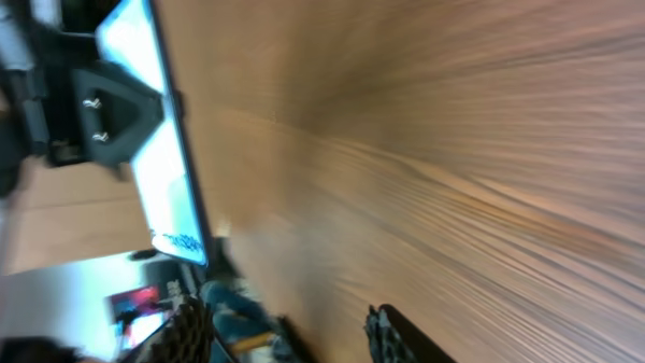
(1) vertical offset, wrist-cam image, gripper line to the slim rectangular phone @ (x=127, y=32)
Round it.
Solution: 3 in up
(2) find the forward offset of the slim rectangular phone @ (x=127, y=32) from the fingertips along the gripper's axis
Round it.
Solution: approx. 5 in
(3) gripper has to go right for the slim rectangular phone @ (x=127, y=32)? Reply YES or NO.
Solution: NO
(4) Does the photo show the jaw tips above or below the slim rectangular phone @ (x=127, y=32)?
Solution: below
